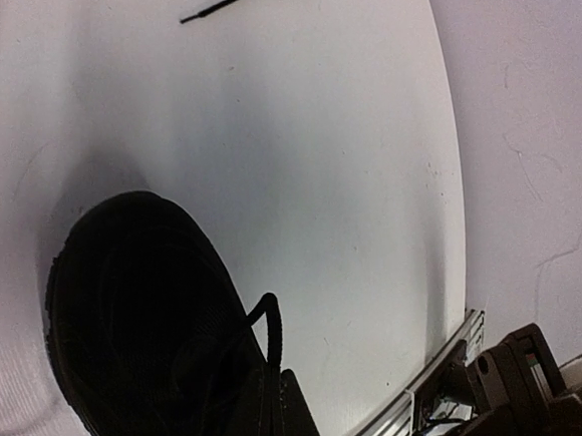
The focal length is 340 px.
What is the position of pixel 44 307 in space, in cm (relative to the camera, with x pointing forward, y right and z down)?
(14.1, -12.7, 4.8)

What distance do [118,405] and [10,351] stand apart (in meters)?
0.072

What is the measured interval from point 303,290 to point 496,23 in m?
0.616

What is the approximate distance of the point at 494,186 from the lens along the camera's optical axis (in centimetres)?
56.0

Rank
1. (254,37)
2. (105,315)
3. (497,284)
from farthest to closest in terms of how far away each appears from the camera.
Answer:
(497,284) → (254,37) → (105,315)

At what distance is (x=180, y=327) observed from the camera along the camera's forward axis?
0.127 metres

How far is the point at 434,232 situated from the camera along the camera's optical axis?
0.472 meters

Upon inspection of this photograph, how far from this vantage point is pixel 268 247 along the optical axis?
249 mm

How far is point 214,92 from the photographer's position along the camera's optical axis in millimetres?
217

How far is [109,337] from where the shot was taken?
116mm

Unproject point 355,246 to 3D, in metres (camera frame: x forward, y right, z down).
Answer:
(0.327, 0.063, 0.027)

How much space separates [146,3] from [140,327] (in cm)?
19.5

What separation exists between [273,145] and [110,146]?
0.123 m

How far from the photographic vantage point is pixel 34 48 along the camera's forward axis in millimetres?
132

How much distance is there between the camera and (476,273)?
23.77 inches

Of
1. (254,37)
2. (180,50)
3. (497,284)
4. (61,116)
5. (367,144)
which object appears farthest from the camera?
(497,284)

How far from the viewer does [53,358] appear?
0.136 metres

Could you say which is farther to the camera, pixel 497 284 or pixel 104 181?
pixel 497 284

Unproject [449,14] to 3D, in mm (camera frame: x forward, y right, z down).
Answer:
(560, 327, -409)

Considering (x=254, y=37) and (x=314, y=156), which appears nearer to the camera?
(x=254, y=37)

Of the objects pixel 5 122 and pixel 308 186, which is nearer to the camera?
pixel 5 122

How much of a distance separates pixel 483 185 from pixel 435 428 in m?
0.436

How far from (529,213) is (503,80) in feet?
0.814
